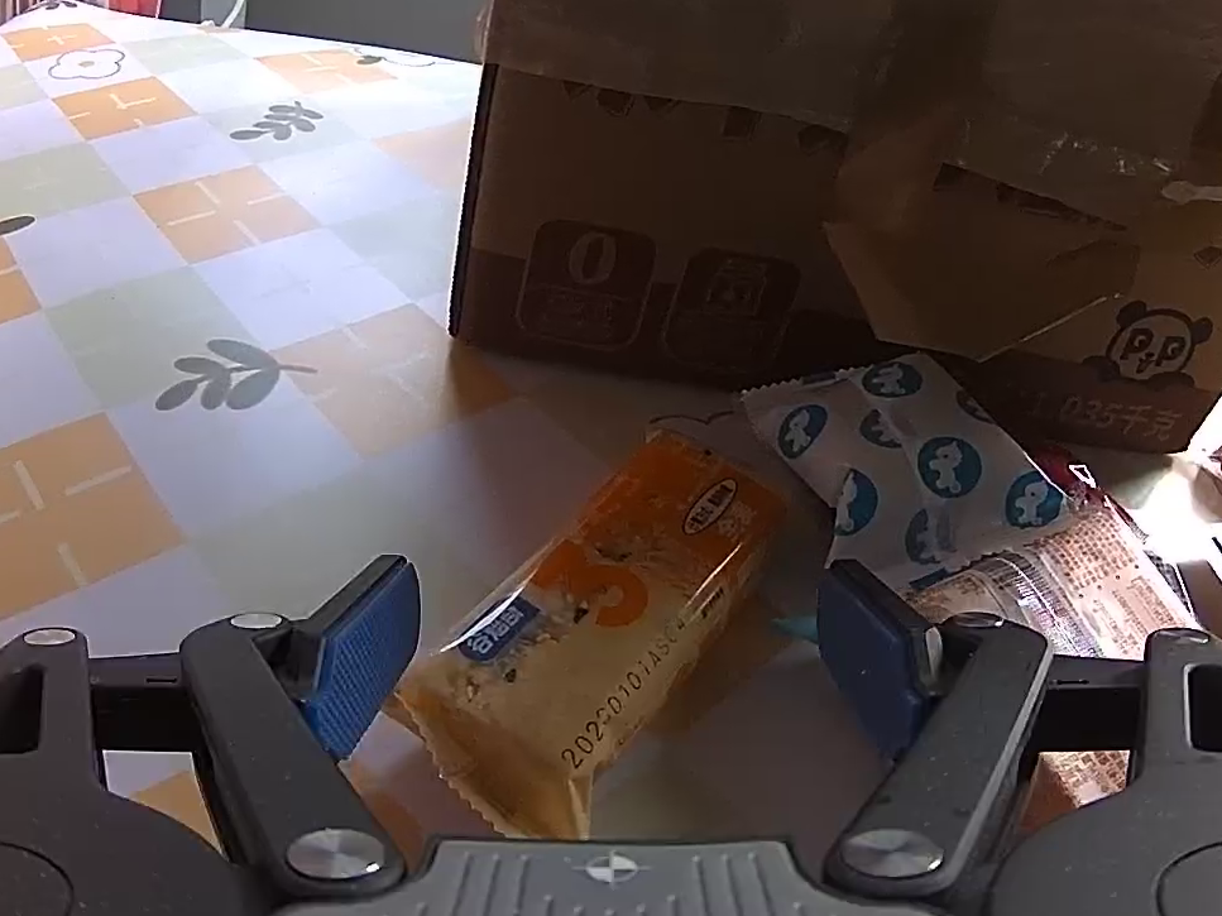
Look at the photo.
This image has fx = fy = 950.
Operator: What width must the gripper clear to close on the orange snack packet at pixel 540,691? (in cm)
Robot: 4 cm
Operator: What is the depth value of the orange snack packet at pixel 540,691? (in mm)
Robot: 175 mm
